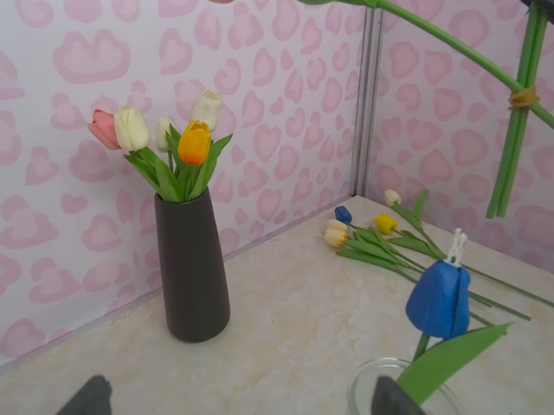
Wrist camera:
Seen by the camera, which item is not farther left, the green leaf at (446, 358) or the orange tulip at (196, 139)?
the green leaf

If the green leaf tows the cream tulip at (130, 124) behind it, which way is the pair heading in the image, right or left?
right

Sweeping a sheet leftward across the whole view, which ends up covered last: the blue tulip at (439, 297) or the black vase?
the black vase

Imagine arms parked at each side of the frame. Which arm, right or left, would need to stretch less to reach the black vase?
left

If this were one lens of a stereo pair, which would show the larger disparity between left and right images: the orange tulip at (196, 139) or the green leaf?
the green leaf

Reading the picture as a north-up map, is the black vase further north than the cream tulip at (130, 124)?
no

